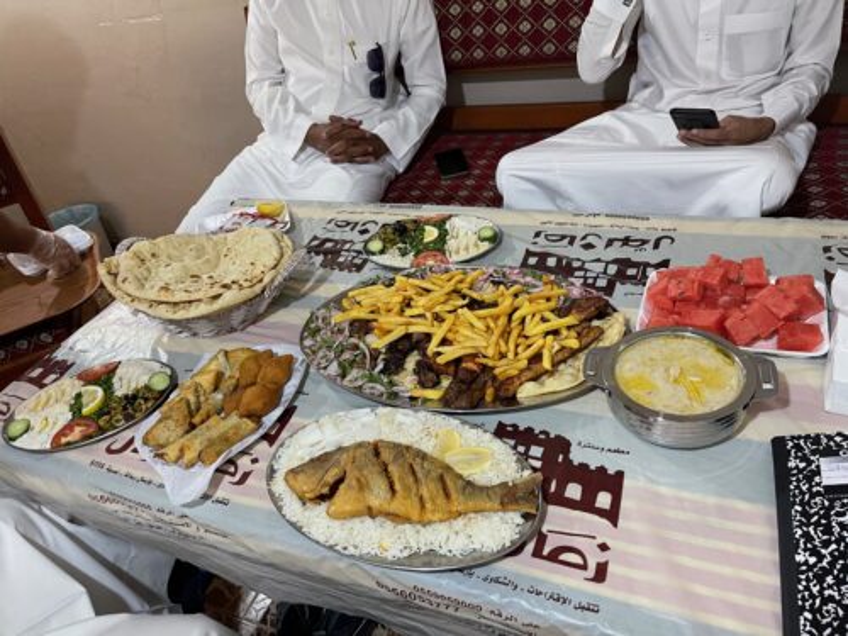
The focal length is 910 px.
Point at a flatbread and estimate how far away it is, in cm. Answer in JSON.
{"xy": [200, 304], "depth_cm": 141.2}
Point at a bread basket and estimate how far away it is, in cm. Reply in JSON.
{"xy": [226, 314], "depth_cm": 141.5}
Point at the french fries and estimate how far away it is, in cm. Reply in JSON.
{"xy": [467, 319], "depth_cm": 129.2}
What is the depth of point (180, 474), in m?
1.19
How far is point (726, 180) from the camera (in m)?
1.78
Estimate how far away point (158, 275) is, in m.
1.49
